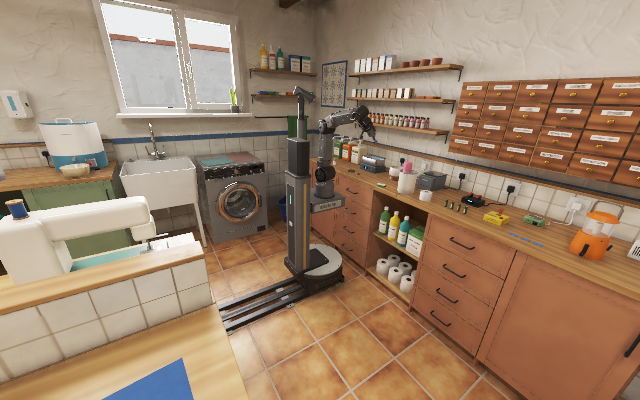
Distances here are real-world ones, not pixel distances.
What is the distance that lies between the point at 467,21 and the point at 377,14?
897mm

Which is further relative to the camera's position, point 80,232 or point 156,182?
point 156,182

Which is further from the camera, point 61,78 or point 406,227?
point 61,78

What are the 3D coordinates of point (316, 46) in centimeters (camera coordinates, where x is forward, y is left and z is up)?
(310.3, 4.4, 191.6)

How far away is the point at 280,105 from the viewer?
3.10 m

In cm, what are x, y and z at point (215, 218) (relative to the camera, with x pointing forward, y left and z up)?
(254.5, 107.0, -18.9)

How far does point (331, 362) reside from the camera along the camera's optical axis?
4.955 feet

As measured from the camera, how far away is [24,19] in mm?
1839

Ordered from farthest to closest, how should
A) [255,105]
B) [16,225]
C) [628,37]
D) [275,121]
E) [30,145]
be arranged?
[275,121] → [255,105] → [30,145] → [628,37] → [16,225]

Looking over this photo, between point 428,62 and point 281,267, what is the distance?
207.2 cm

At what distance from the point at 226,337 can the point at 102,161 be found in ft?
7.26

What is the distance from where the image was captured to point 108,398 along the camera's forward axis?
527 millimetres

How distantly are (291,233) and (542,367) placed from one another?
153.5cm

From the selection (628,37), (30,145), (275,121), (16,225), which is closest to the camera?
(16,225)

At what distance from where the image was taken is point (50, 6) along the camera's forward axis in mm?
1884

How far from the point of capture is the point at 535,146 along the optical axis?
4.457ft

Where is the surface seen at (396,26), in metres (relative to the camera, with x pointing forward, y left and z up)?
(2.121, -0.653, 1.481)

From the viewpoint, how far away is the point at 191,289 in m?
0.72

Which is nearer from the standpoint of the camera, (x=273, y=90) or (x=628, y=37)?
(x=628, y=37)

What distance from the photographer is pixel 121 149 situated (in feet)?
7.87

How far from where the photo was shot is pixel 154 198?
217.0 cm

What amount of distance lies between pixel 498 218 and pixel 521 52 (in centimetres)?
100.7

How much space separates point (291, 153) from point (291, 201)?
33.1 cm
